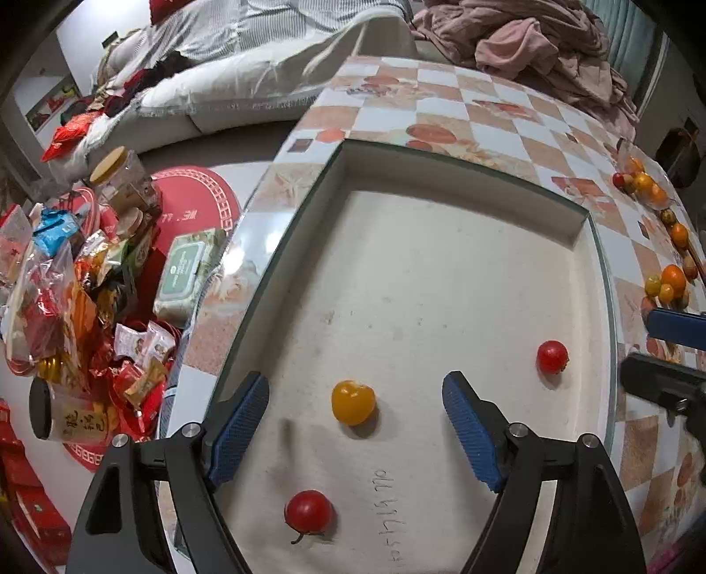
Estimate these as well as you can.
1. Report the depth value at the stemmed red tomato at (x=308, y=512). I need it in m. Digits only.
0.096
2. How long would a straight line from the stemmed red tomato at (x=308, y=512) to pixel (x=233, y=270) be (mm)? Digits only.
159
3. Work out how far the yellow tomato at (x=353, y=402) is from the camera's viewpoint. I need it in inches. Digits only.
4.7
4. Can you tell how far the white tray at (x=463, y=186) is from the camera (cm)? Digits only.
18.5
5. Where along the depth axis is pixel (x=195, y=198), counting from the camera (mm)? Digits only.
493
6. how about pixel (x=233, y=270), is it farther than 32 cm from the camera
no
